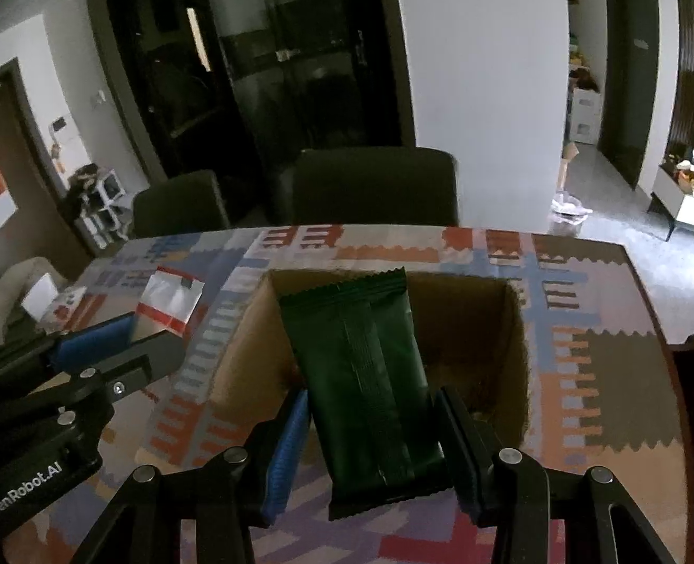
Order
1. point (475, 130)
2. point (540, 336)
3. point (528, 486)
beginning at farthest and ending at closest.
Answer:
point (475, 130) → point (540, 336) → point (528, 486)

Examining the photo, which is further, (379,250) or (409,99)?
(409,99)

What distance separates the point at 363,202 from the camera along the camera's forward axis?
2.173 ft

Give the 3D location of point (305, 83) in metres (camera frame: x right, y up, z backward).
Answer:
(-0.199, 0.879, -1.240)

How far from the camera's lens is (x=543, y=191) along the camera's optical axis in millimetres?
1180

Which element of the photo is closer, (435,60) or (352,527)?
(352,527)

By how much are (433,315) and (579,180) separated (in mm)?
2551

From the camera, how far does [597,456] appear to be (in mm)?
235

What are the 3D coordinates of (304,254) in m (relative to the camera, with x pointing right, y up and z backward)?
(-0.078, 0.050, -0.589)

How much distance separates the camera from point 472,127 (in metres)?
1.093

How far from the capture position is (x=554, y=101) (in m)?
0.901

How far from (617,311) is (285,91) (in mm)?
1477

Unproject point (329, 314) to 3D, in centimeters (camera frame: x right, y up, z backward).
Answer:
(-0.7, -1.2, -12.3)

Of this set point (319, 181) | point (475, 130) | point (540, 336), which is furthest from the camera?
point (475, 130)

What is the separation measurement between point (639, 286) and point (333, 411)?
0.554 m

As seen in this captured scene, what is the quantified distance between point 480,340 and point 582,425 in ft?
0.548

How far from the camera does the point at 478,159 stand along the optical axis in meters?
1.183

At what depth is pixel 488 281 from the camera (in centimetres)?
25.5

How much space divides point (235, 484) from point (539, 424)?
34.3 cm

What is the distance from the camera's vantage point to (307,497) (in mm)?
287

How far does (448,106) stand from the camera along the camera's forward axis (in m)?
1.060

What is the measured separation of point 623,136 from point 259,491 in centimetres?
336.0

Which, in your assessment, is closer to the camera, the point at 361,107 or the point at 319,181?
the point at 319,181
